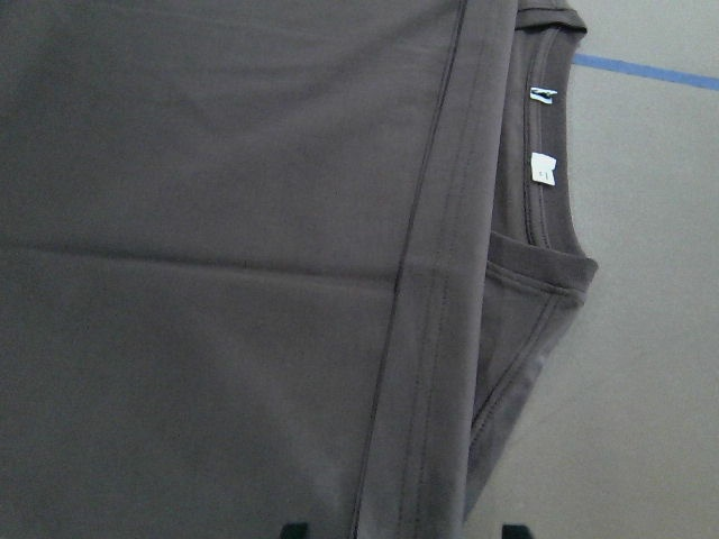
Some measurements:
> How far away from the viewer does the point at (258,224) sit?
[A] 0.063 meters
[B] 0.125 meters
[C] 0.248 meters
C
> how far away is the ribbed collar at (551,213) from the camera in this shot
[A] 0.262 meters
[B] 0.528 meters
A
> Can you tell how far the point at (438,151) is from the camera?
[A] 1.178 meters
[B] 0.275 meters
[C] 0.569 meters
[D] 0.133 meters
B
